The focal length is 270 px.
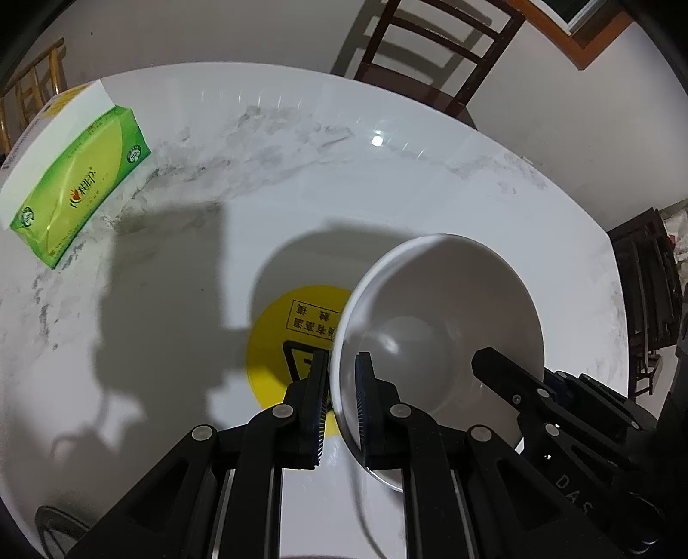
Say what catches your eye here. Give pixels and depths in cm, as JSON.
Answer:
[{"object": "yellow sticker", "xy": [288, 339], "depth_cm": 16.1}, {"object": "bowl", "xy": [443, 318], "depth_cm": 14.9}]

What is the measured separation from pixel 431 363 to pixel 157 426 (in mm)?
179

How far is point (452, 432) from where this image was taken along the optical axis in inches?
2.78

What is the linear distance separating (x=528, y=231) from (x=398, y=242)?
7.79 inches

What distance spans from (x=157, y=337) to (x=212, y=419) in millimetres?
62

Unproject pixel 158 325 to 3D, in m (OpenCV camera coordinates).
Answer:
(-0.119, 0.021, 0.139)

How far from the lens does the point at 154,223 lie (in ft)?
0.505

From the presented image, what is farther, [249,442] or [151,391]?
[151,391]

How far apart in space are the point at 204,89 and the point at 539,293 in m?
0.440

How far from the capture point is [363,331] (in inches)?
5.59

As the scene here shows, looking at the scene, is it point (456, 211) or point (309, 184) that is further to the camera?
point (456, 211)

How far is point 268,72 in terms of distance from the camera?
22.7cm

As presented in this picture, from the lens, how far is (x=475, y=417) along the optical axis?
128 mm

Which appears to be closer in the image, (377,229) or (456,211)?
(377,229)

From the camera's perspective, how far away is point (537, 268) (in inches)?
9.80

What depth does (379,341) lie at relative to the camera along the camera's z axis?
14.8cm

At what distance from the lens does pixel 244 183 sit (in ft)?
0.593

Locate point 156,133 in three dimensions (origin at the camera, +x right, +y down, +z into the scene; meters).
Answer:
(-0.178, -0.151, 0.172)
